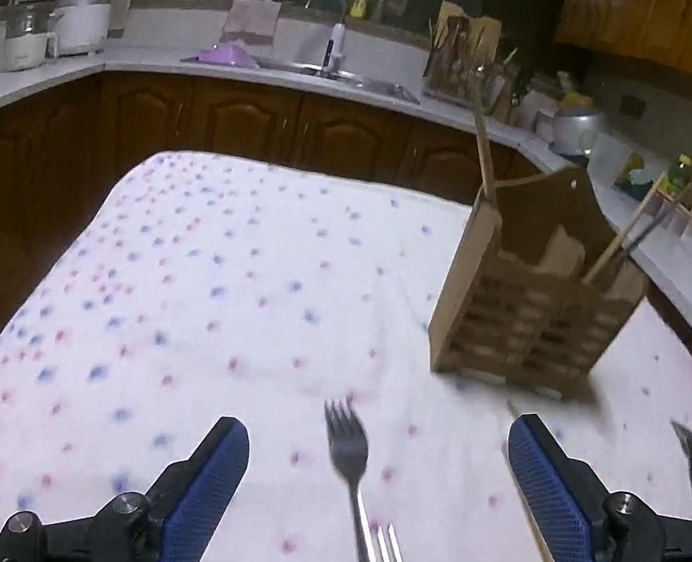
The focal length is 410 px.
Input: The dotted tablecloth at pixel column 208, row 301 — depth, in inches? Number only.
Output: 13.1
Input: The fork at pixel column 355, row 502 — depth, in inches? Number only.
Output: 8.6
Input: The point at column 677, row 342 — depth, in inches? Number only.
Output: 18.9
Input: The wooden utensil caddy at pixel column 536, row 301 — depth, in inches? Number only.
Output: 11.1
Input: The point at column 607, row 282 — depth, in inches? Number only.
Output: 12.0
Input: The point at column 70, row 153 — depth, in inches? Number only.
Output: 42.4
